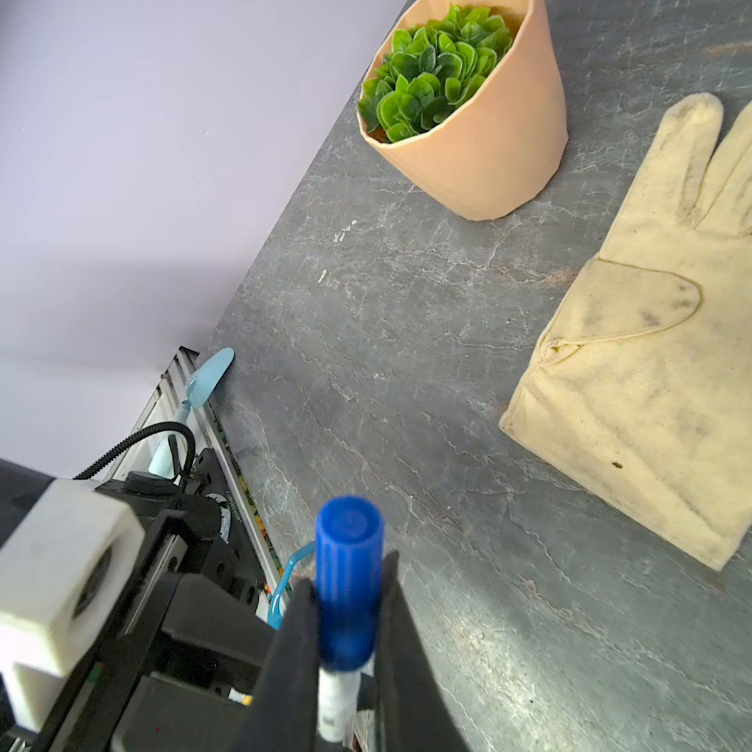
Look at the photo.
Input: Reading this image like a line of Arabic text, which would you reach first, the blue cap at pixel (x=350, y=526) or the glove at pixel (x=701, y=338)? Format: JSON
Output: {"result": "the glove"}
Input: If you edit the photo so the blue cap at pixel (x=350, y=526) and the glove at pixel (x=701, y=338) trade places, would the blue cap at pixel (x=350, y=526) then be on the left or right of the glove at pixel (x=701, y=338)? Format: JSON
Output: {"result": "right"}
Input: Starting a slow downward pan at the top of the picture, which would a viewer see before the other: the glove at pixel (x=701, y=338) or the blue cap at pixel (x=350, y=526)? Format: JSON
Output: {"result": "the glove"}
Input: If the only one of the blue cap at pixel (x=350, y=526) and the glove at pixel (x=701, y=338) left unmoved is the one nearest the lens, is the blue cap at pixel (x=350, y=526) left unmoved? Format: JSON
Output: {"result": "yes"}
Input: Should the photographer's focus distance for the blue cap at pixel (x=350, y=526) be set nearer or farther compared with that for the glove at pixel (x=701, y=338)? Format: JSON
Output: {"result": "nearer"}
